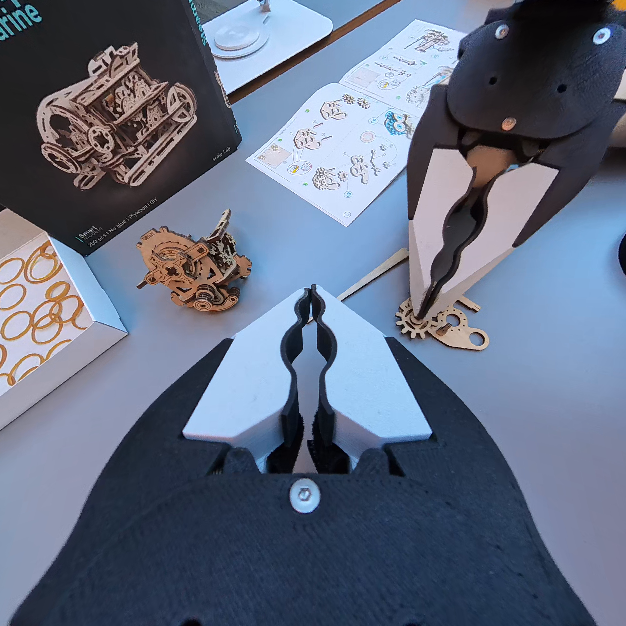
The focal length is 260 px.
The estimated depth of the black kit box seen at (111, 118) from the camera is 199mm.
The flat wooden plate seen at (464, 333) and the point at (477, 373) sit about 28mm from each other.
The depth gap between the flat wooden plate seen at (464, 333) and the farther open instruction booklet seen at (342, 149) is 79mm.
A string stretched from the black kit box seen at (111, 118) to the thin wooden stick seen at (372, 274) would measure 233mm.
